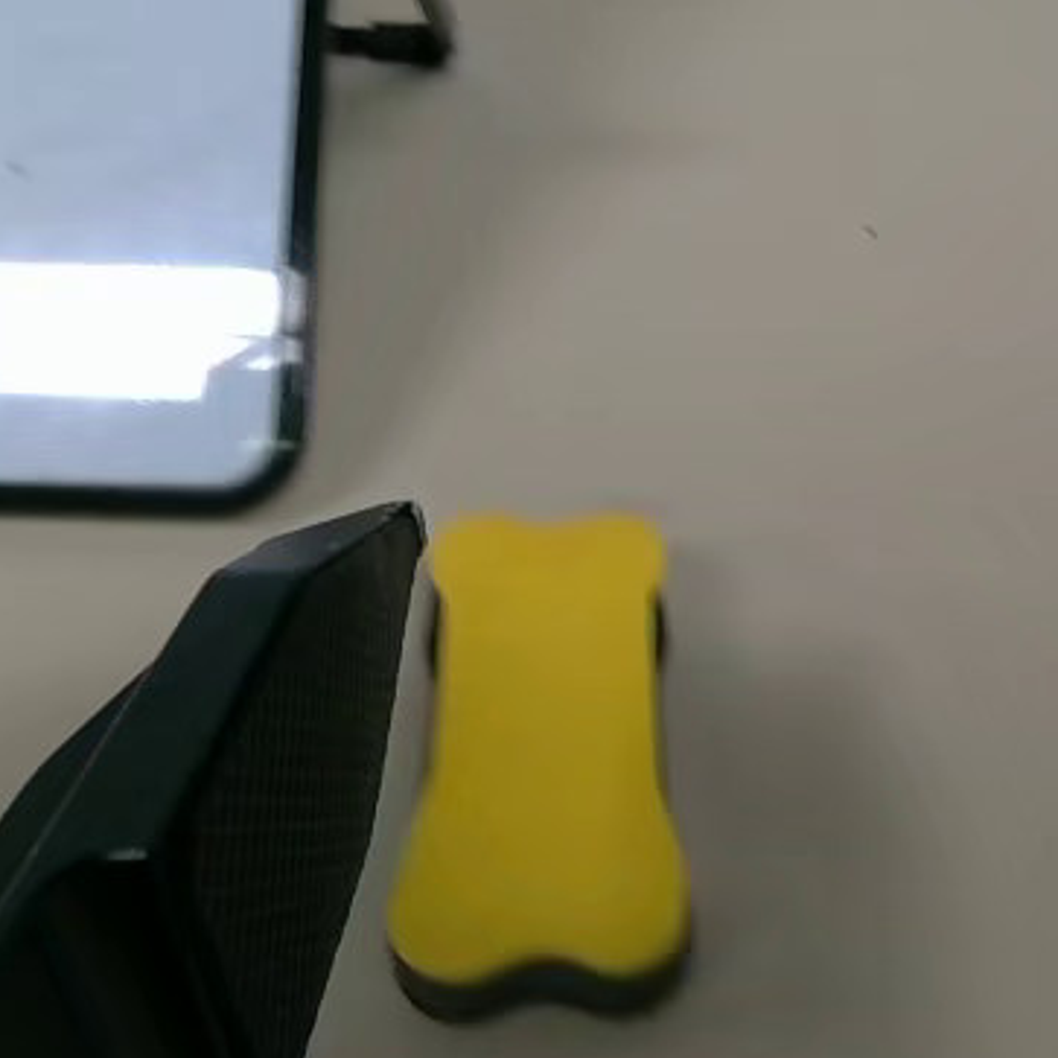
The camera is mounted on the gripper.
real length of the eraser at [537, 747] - 0.071 meters.
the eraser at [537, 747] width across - 0.033 meters.
